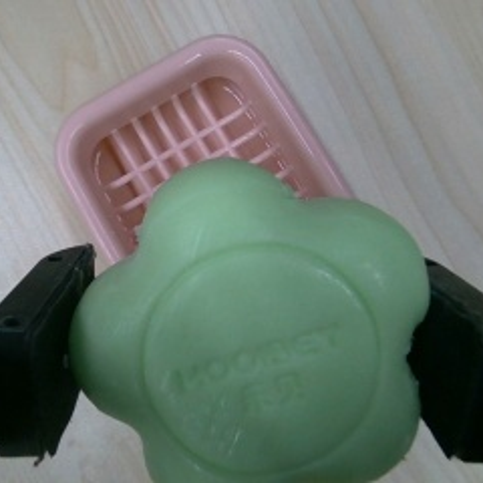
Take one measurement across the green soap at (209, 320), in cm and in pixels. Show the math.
True span ≈ 5.8 cm
Endpoints: (73, 320), (419, 320)
Span in the image = 419 - 73 = 346 px
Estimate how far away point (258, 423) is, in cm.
6.6
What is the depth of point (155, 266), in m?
0.068
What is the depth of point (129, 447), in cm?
18.1
